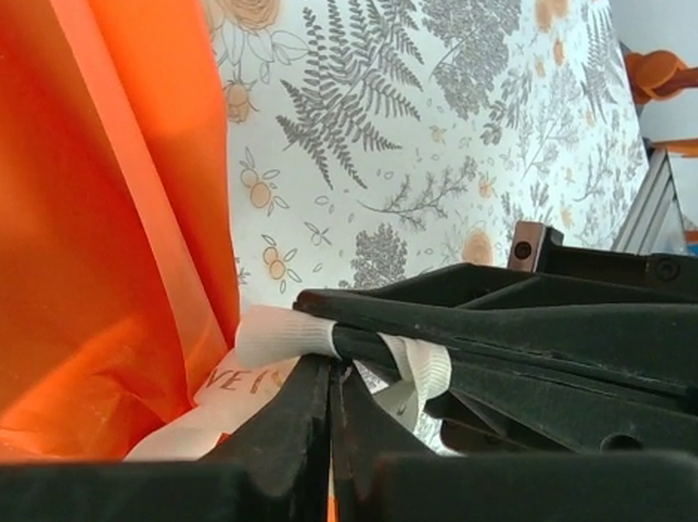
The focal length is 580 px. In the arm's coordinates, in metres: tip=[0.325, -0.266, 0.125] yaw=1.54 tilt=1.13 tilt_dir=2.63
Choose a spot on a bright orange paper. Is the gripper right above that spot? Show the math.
Bright orange paper: pixel (46, 310)
Going straight down, the gripper lands at: (328, 363)
Gap right in the picture: about -0.051 m
Gap up in the picture: about 0.013 m
Picture right, in the arm's axes = (cos(yaw), sin(yaw)) = (cos(1.54), sin(1.54)) = (0.031, 1.000)
Picture up, in the arm's axes = (-sin(yaw), cos(yaw)) = (-1.000, 0.031)
Move = gap right * picture right + gap up * picture up = -0.051 * (0.031, 1.000) + 0.013 * (-1.000, 0.031) = (-0.015, -0.051) m
Goal = tip + move = (0.325, -0.266) + (-0.015, -0.051) = (0.310, -0.317) m
Length of the move = sqrt((-0.015)^2 + (-0.051)^2) = 0.053 m
Lined up (within 0.02 m)? 0.053 >= 0.02, so no
